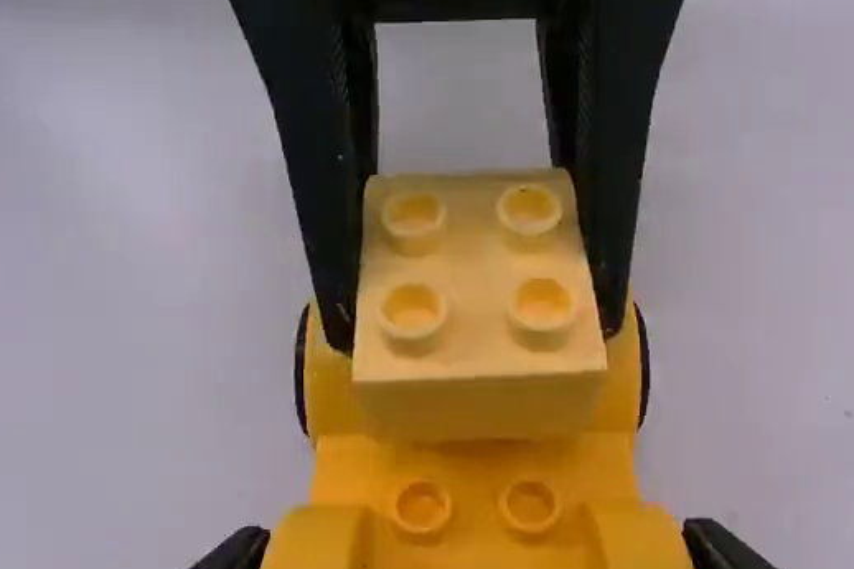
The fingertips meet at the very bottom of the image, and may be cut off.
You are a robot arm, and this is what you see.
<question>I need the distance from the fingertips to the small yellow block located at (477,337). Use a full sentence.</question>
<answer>From the fingertips, the distance to the small yellow block located at (477,337) comes to 1.3 inches.</answer>
